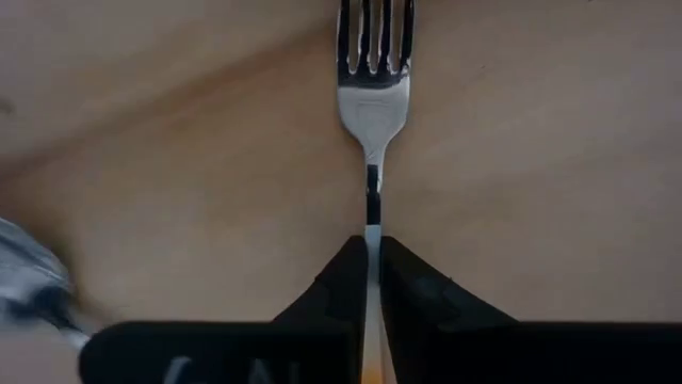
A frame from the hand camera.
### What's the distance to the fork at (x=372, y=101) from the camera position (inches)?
Estimated at 3.7 inches.

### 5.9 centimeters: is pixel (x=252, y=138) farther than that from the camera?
Yes.

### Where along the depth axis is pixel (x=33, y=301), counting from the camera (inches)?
Looks like 4.2 inches.

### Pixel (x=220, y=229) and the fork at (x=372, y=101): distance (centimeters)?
Roughly 5.7 centimeters.

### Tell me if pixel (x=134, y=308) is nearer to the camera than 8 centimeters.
No.

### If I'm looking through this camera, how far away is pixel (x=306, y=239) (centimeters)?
Approximately 10.3 centimeters.

